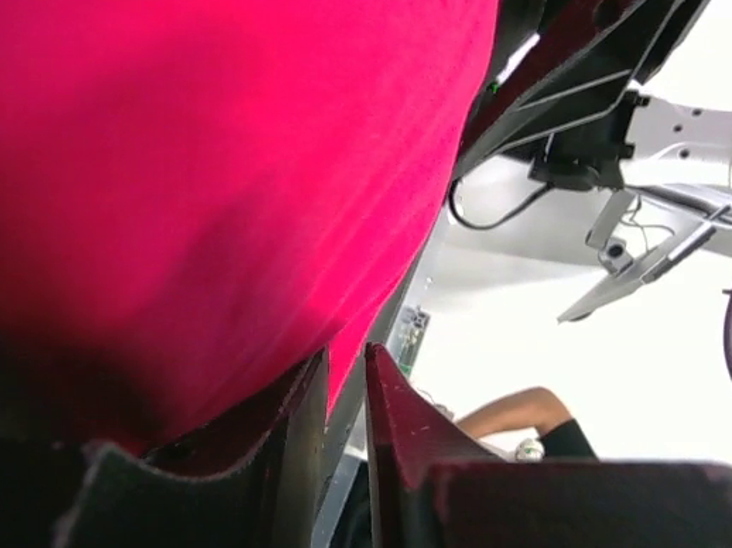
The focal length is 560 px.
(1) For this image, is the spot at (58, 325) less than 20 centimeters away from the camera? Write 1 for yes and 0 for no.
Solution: 1
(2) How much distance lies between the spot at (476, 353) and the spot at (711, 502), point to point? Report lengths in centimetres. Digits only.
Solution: 128.6
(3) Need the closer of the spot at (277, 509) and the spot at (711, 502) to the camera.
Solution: spot at (711, 502)
